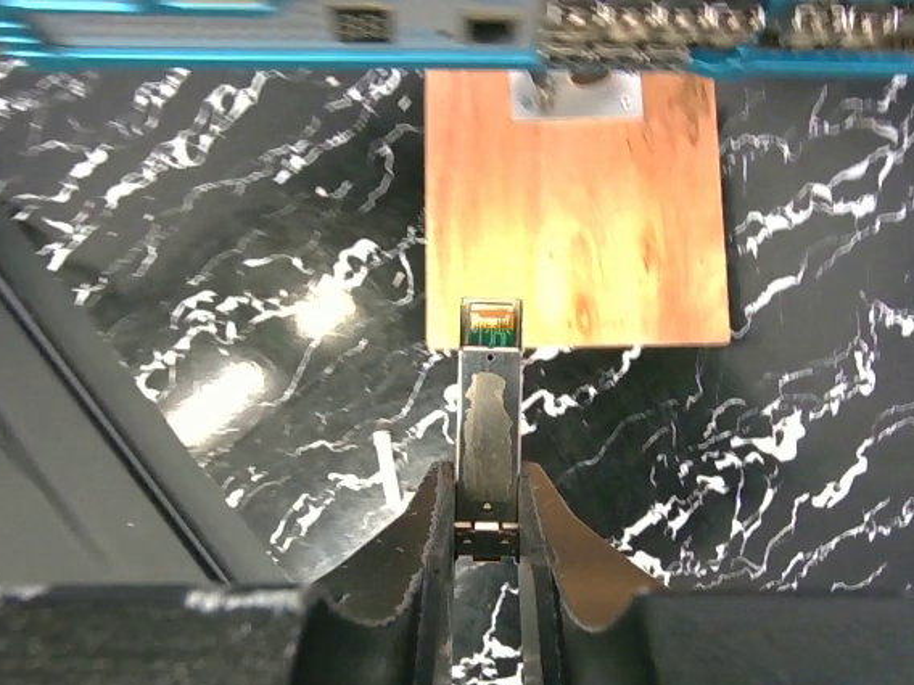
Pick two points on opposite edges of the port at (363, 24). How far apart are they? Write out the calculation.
Actual size ≈ 1.6 cm
Edge pixels: (333, 24), (390, 24)
Size in the image = 390 − 333 = 57 px
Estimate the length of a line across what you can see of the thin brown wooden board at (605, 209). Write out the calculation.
Actual size ≈ 22.1 cm
Edge pixels: (427, 209), (721, 209)
Size in the image = 721 − 427 = 294 px
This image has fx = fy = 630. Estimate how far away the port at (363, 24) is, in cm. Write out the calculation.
Distance from the camera = focal length × actual size ÷ size in the image = 630 × 1.6 ÷ 57 = 17.7 cm
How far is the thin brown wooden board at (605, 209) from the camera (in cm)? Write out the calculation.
Distance from the camera = focal length × actual size ÷ size in the image = 630 × 22.1 ÷ 294 = 47.4 cm
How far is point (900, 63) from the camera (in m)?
0.20
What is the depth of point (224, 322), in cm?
47.1
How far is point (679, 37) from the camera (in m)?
0.17
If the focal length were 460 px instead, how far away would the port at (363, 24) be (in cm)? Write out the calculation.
Distance from the camera = focal length × actual size ÷ size in the image = 460 × 1.6 ÷ 57 = 12.9 cm
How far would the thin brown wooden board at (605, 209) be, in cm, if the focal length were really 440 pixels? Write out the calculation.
Distance from the camera = focal length × actual size ÷ size in the image = 440 × 22.1 ÷ 294 = 33.1 cm
